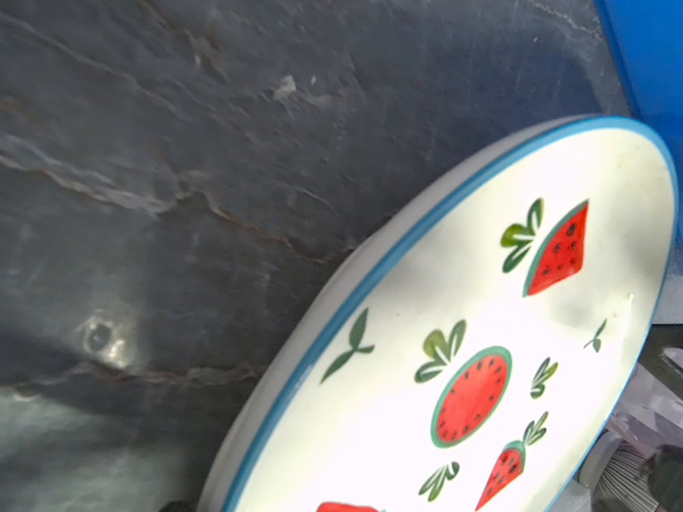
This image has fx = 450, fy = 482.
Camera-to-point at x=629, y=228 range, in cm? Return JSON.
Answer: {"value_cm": 15.6}
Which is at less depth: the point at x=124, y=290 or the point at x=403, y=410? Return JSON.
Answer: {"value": "point at x=124, y=290"}
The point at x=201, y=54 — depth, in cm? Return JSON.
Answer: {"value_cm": 9.3}
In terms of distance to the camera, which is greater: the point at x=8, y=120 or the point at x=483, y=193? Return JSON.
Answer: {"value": "point at x=483, y=193"}
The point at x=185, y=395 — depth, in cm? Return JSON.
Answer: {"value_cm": 11.5}
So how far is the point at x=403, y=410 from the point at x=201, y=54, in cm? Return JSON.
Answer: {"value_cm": 10.0}
